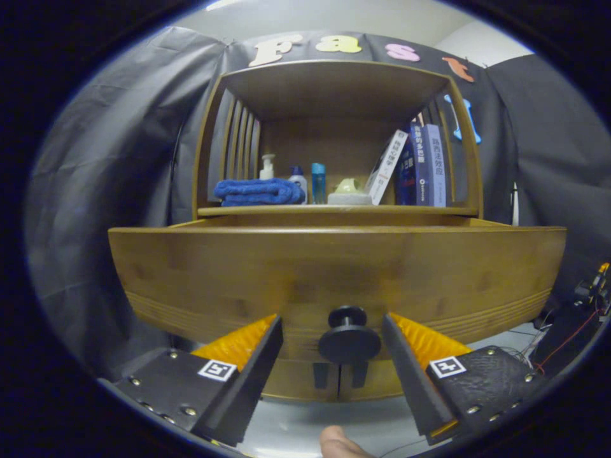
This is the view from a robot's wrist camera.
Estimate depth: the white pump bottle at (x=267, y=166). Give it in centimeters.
60.7
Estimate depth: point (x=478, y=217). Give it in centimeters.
29.1
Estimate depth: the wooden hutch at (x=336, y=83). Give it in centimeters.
40.7
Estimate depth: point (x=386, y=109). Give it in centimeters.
53.3
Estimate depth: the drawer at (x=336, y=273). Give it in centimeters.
13.4
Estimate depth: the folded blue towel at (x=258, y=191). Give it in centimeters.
39.1
